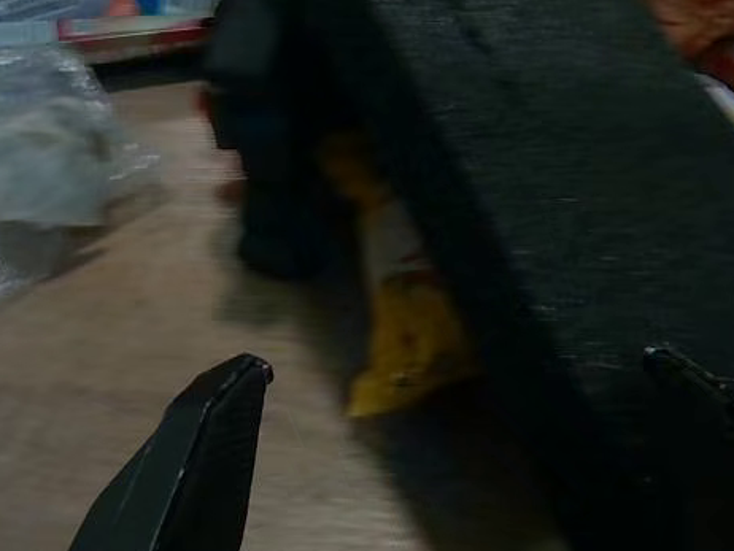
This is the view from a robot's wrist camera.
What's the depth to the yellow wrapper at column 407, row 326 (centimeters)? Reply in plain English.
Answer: That's 17.3 cm.
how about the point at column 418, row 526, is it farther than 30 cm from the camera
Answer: no
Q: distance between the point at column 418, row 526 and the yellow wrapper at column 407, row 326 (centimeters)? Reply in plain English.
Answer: Approximately 5.0 cm.
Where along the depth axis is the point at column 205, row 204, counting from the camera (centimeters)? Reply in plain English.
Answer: It's about 25.1 cm away.
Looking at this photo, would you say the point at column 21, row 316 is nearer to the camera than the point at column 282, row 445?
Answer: no
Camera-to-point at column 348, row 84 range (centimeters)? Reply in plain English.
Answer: Close to 15.2 cm.
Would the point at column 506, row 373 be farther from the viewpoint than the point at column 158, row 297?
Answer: no
